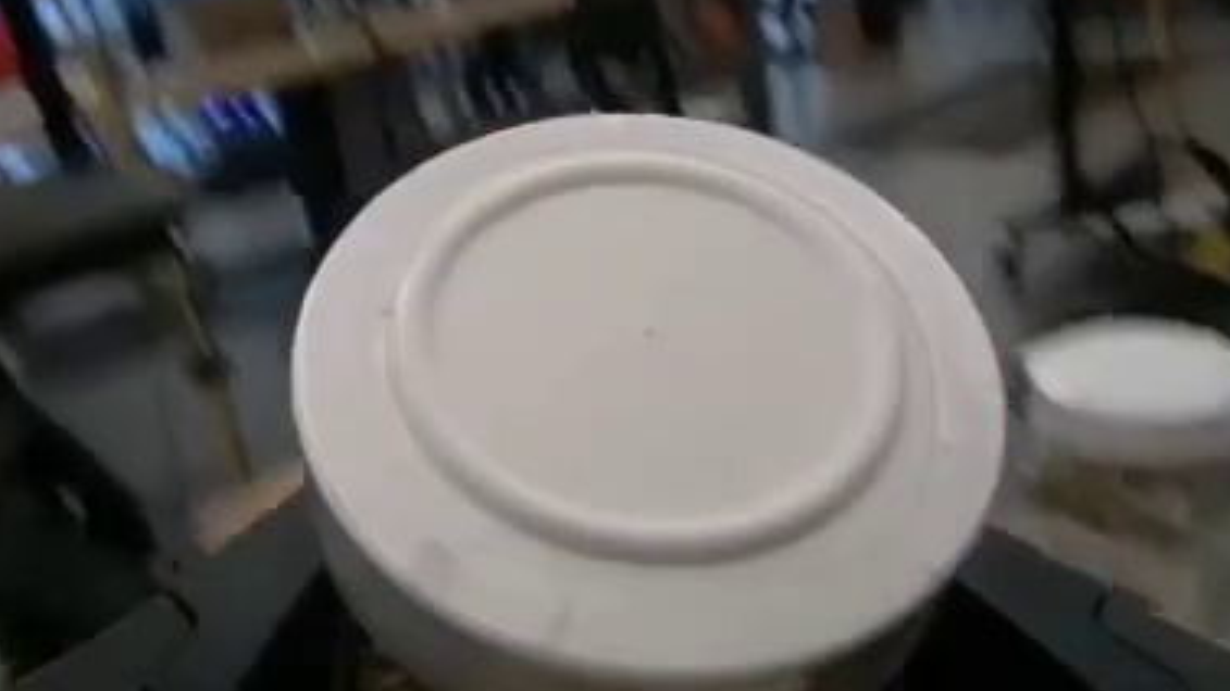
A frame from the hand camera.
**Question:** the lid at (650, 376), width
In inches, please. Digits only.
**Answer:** 1.9

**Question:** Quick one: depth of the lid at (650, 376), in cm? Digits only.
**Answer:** 7.0

